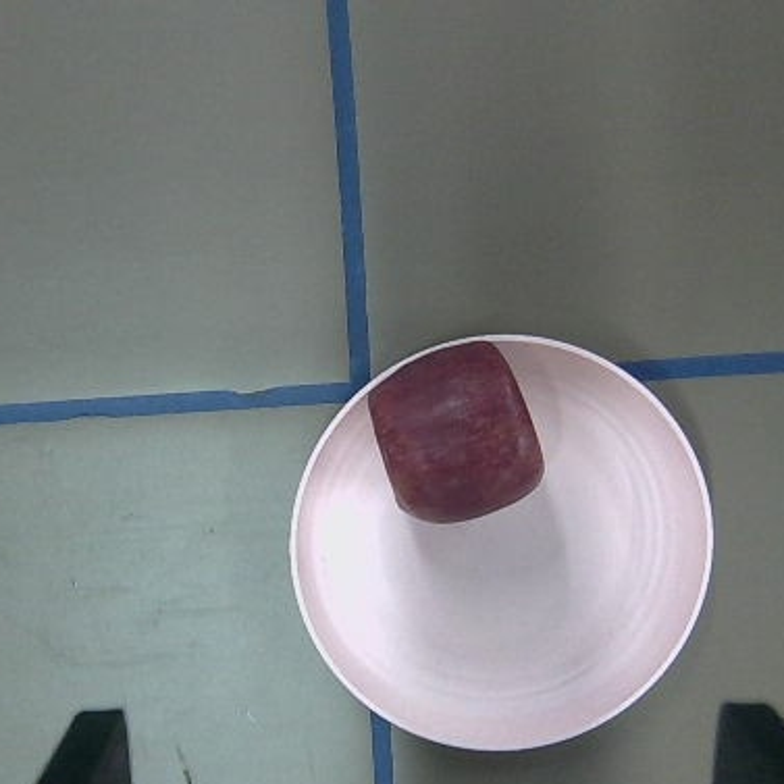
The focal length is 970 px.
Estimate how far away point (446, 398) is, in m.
0.395
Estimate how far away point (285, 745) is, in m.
0.503
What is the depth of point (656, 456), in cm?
45.7
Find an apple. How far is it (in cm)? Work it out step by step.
Pixel: (460, 446)
Endpoints: (428, 353), (482, 515)
Apparent size = √((482 − 428)² + (515 − 353)²) = 171 px
Actual size ≈ 7.2 cm
Depth = focal length × actual size ÷ apparent size = 970 × 7.2 ÷ 171 = 40.8 cm
